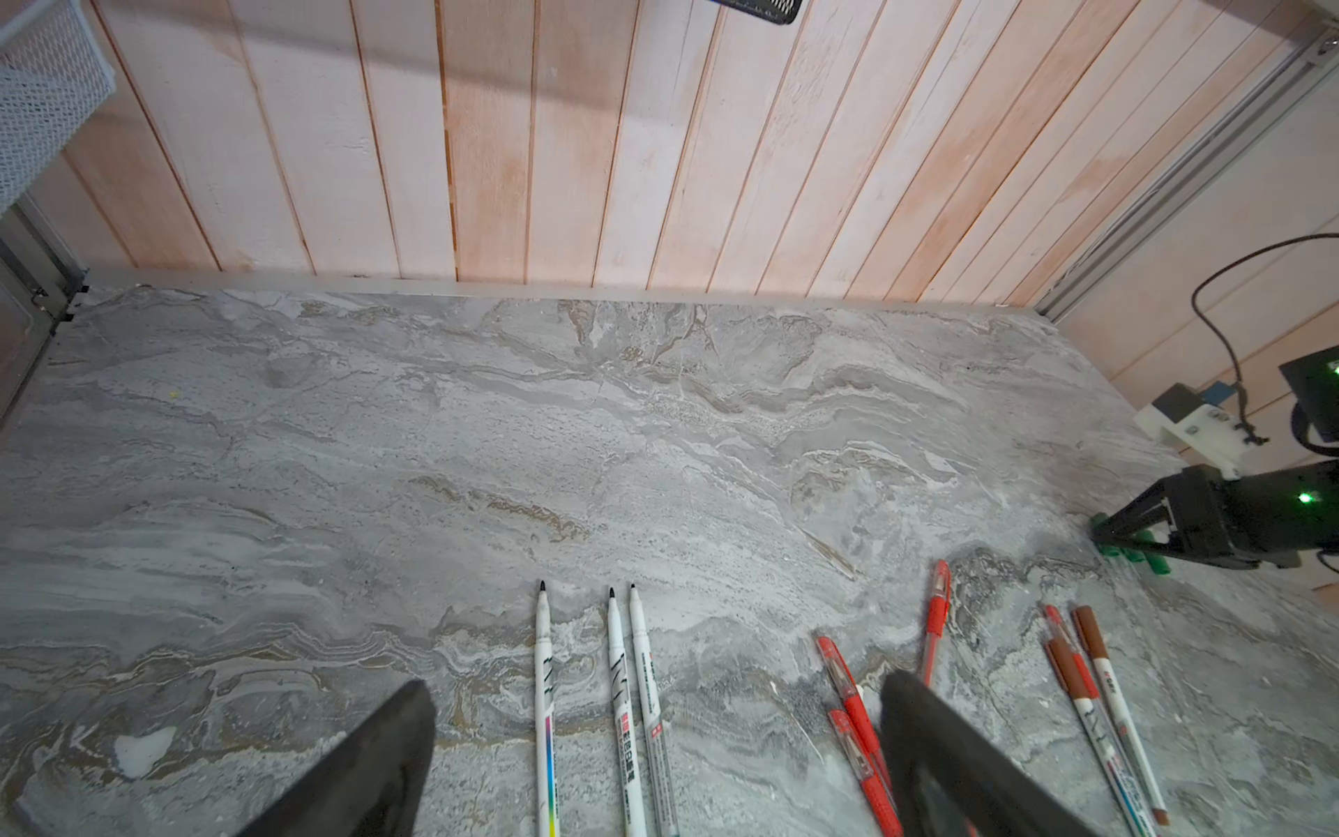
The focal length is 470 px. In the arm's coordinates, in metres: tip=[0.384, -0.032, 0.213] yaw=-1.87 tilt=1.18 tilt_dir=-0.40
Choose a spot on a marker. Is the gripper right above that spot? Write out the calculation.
Marker: at (657, 751)
Spot straight below the gripper: (568, 788)
Error right in the image ≈ 0.047 m
Error up in the image ≈ 0.015 m
Image right, in the arm's axes = (cos(yaw), sin(yaw)) = (cos(-1.87), sin(-1.87)) = (-0.295, -0.956)
Image up, in the arm's axes = (-sin(yaw), cos(yaw)) = (0.956, -0.295)
Move = error right · image right + error up · image up = 0.047 · (-0.295, -0.956) + 0.015 · (0.956, -0.295) = (0.000, -0.049) m
Target = tip + move = (0.384, -0.032) + (0.000, -0.049) = (0.384, -0.081) m
Distance to move = √(0.000² + (-0.049)²) = 0.049 m
Lined up (within 0.02 m)? 0.049 ≥ 0.02, so no
